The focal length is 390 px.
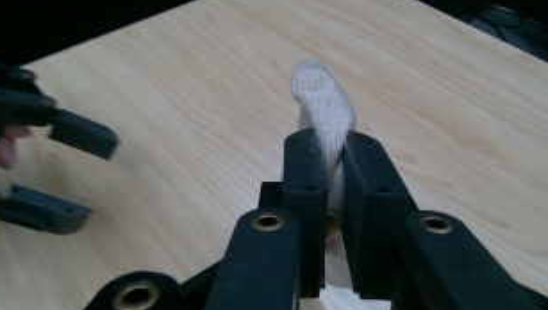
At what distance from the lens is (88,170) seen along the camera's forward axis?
1.056ft

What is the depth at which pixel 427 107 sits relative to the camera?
368mm

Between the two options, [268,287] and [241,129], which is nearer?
[268,287]

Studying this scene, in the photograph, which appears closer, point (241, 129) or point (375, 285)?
point (375, 285)

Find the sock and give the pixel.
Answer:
(325, 109)

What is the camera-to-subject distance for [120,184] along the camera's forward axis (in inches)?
12.28

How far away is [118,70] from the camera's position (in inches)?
15.97

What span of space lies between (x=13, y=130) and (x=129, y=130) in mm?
100

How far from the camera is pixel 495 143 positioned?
338 millimetres

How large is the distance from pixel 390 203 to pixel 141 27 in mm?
449

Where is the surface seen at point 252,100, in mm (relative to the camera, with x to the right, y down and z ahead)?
(-20, -52, 374)

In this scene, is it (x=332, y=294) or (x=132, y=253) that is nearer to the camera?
(x=332, y=294)

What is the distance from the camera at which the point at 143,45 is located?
17.05 inches

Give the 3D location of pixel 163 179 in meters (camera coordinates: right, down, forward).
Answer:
(-0.088, 0.019, 0.315)

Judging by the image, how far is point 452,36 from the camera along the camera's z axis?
44.7 cm

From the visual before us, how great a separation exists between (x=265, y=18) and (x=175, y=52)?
0.12 metres

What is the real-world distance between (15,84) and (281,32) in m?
0.28

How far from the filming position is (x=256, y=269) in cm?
6.1
